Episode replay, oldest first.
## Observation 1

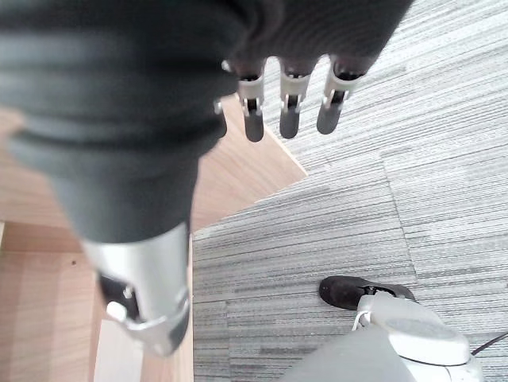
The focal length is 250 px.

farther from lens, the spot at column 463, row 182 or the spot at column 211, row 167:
spot at column 463, row 182
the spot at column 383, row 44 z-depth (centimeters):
6.7
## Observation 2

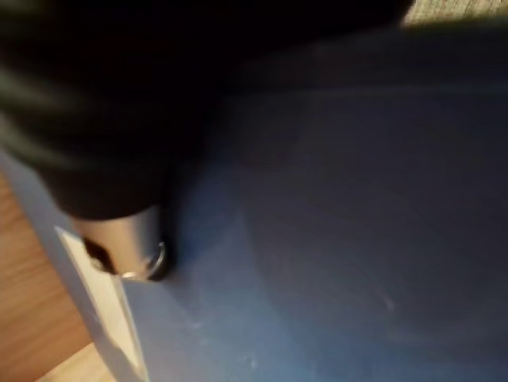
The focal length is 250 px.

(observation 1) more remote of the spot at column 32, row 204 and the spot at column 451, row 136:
spot at column 451, row 136
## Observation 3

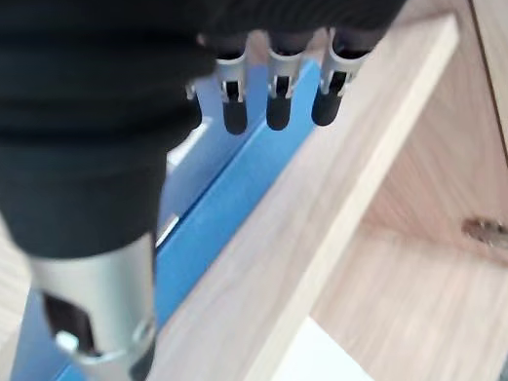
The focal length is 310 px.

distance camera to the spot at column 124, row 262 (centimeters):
8.3
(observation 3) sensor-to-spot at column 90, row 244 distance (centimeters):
7.8
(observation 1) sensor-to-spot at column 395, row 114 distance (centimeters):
61.1
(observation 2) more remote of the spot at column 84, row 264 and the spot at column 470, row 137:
spot at column 84, row 264
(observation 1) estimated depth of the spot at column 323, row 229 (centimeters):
63.5
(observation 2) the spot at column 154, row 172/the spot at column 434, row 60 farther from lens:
spot at column 154, row 172
